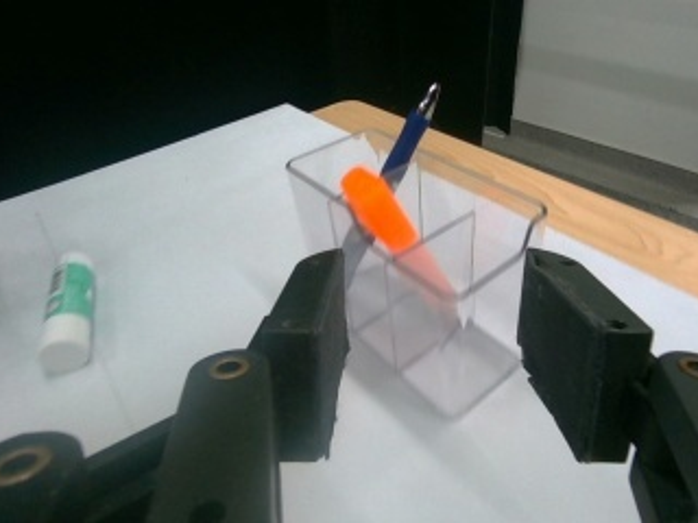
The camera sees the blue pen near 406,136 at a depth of 9.7 inches.
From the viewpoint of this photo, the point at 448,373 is 8.7 inches away.
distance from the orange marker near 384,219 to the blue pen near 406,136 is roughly 2.3 inches
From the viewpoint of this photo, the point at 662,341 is 10.0 inches away.
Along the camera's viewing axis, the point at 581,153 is 64.7 inches out.
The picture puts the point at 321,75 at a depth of 49.2 inches.
